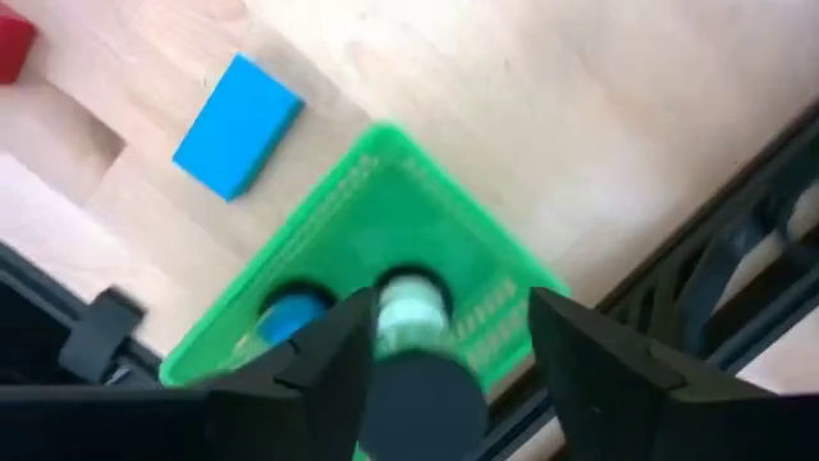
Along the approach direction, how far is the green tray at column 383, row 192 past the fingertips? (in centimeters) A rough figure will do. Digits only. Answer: 12
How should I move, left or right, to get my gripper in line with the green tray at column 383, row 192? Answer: left
